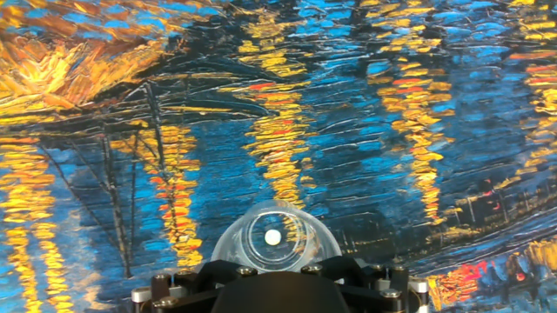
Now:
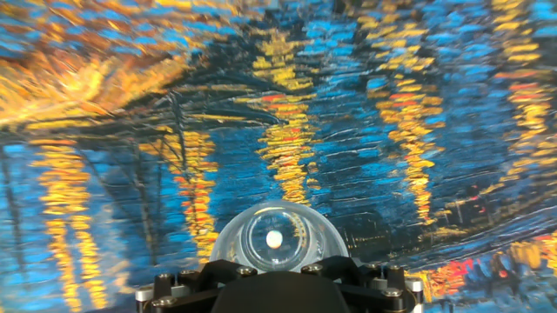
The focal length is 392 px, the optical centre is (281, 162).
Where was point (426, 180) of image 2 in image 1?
[434, 175]
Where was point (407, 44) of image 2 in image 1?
[411, 24]
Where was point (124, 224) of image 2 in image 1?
[93, 232]
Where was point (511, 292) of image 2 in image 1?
[529, 297]
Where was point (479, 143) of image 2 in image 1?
[492, 132]
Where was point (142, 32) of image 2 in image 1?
[112, 15]
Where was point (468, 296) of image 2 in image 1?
[482, 303]
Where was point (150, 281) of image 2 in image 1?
[126, 293]
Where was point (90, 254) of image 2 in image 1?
[56, 266]
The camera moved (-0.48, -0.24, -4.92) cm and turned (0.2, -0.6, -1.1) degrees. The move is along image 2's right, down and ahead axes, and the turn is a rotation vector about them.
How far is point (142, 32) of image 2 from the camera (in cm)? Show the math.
Same point in image 1: (112, 15)
Lens distortion: small
With the camera's turn undone = (112, 15) rotated by (-0.2, 0.6, 1.1) degrees = (120, 14)
Parallax in x = 120 − 142 = -22 px
Pixels from centre = 120 − 281 = -161 px
Depth = (focal length × move right − pixels from centre × move ahead) / parallax = (392 × (-0.48) − (-161) × (-4.92)) / (-22) = (-188.16 − 792.12) / (-22) = -980.28 / (-22) = 44.6 cm
